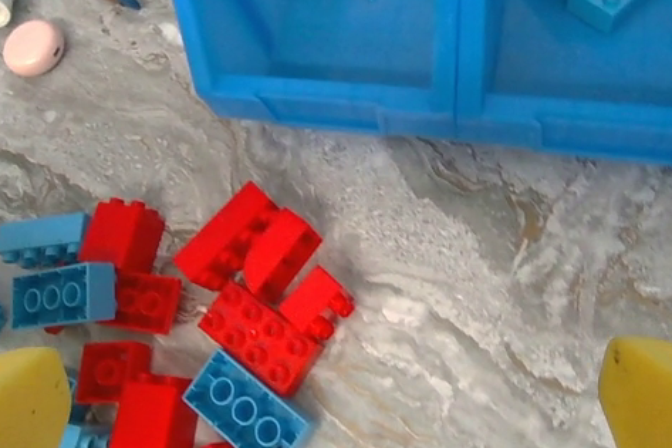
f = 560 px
gripper cam: up or down to line up with the light blue lego located at [266, 428]? Answer in JSON.
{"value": "down"}

How far forward must the end effector still travel before its fingertips come level with the red lego located at [213, 256] (metres)? Answer in JSON.
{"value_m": 0.19}

Give the horizontal offset in the image from the fingertips to the light blue lego located at [266, 428]. Measure in metres. Answer in JSON. Count right as positive.
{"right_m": -0.03}

How far to the side of the end effector does the red lego located at [213, 256] lie (metres)? Answer in JSON. Positive means right.
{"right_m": -0.06}

